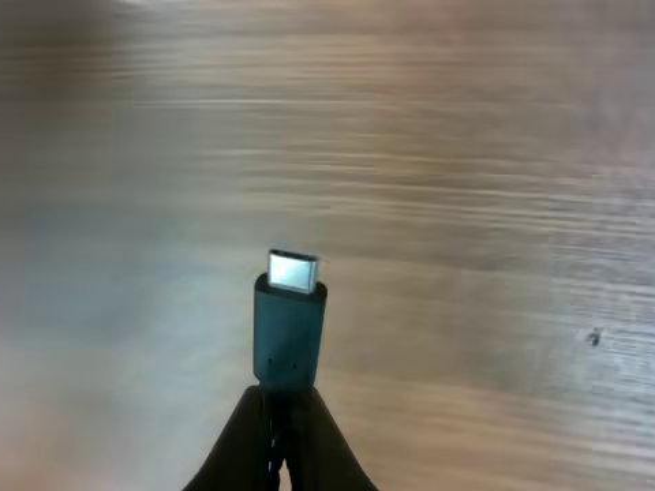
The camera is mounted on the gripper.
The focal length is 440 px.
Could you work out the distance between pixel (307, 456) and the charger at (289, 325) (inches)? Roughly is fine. 1 in
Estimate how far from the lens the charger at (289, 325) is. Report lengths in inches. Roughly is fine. 3 in
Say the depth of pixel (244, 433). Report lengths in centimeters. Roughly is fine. 7 cm
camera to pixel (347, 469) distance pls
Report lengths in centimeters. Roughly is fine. 6 cm
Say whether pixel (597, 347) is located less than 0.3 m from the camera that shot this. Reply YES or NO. YES
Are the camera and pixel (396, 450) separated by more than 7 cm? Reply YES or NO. YES
